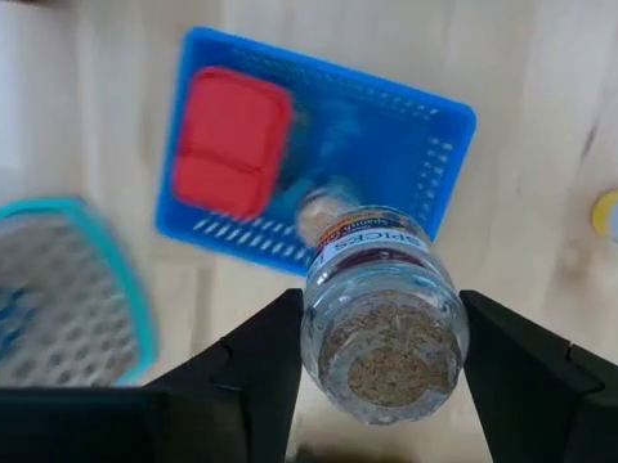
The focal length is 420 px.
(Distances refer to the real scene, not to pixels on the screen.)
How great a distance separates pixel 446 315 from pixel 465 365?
1.7cm

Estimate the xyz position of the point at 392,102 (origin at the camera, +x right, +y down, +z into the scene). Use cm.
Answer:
(4.6, -7.2, 22.9)

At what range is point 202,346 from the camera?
1.079 ft

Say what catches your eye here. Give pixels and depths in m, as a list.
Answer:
- blue tray (442,129): 0.235 m
- spice jar (379,320): 0.084 m

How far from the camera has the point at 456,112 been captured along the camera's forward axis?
20.1 cm

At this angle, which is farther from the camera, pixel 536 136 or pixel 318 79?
pixel 536 136

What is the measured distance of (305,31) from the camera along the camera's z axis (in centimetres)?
25.7

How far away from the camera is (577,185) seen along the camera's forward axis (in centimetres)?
25.4

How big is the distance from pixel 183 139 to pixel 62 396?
6.98 inches

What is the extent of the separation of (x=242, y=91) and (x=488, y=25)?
15.7 centimetres

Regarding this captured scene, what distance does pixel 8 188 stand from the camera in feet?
1.04

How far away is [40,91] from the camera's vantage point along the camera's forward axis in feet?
0.97

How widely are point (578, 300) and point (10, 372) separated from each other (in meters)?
0.35

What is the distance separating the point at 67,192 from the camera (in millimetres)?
312

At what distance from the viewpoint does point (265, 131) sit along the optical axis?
0.633ft

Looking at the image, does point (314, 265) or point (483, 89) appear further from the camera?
point (483, 89)

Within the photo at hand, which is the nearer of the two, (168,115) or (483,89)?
(483,89)

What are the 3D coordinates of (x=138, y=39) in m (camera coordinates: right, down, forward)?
(-0.108, -0.123, 0.275)
